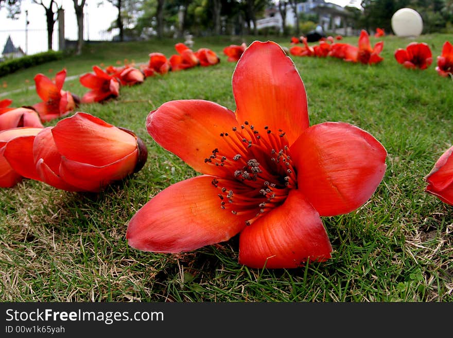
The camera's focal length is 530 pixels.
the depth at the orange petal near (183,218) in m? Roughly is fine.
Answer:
0.22
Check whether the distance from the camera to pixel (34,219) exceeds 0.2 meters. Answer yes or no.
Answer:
yes
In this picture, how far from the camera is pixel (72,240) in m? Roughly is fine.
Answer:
0.27
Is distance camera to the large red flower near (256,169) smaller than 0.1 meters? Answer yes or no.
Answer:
no
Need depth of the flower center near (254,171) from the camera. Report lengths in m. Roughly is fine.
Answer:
0.23
